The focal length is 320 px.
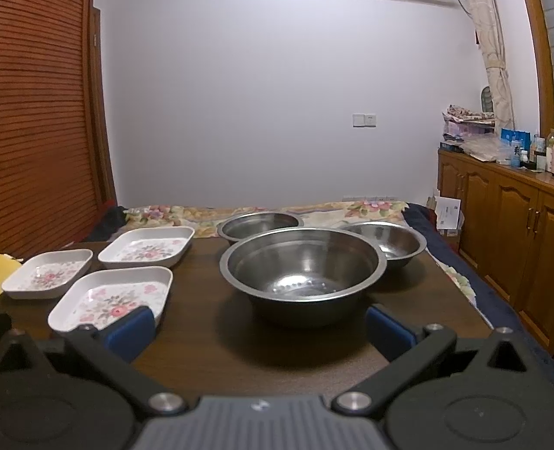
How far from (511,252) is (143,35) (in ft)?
8.84

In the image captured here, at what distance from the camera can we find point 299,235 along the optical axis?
15.37 inches

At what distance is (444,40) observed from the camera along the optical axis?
180.8 cm

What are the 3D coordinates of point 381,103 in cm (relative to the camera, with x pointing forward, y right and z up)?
(201.1, 71.8, 83.6)

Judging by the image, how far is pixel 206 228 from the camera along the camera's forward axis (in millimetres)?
1348

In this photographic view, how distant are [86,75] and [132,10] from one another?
1.22 meters

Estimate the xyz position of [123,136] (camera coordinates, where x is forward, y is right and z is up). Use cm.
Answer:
(216.8, -115.8, 67.6)

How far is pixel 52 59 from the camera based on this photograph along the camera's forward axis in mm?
907

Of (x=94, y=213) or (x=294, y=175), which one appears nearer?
(x=94, y=213)

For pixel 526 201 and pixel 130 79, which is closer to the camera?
pixel 526 201

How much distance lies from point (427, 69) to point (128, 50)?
7.165 ft

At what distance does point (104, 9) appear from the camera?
184.0 centimetres

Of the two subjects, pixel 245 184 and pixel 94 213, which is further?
pixel 245 184

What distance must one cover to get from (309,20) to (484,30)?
1.20 meters

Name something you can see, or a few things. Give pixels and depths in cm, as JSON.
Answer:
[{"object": "bowls", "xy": [306, 269], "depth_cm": 38.5}]

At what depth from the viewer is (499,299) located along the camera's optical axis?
2.406ft

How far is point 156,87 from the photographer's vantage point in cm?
204.3

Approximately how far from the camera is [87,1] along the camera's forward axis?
3.341ft
